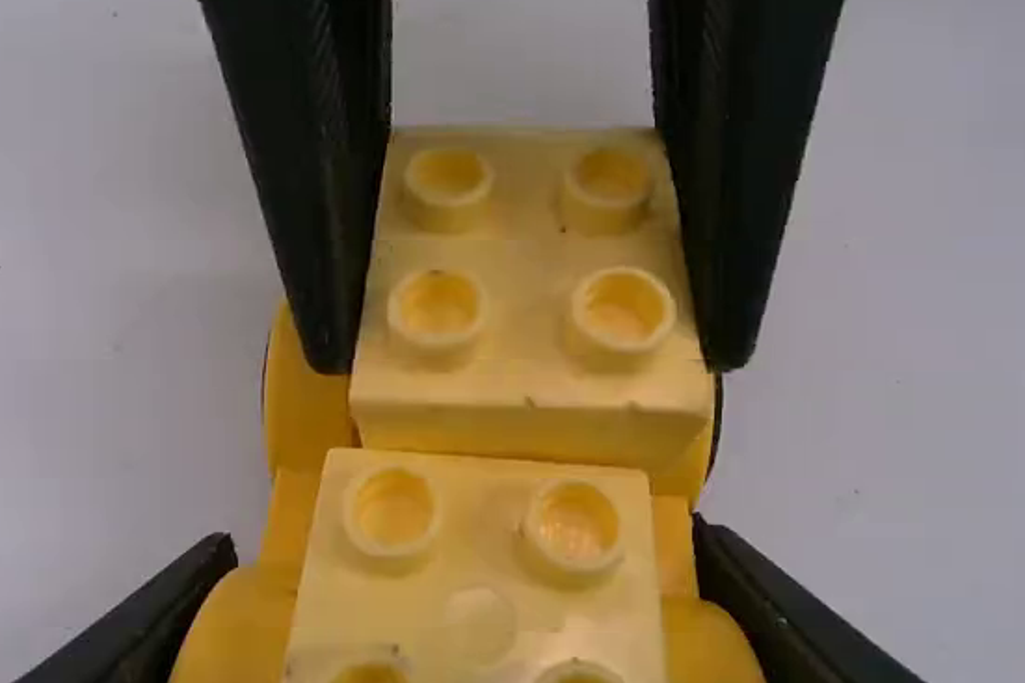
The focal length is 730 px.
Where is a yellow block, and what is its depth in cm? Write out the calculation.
Location: (527, 332)
Edge pixels: (369, 277), (689, 305)
Size in the image = √((689 - 369)² + (305 - 277)²) = 321 px
Actual size ≈ 3.3 cm
Distance from the camera = focal length × actual size / size in the image = 730 × 3.3 / 321 = 7.5 cm
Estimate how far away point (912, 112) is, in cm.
17.4
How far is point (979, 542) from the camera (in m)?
0.109
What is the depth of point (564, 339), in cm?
7.1
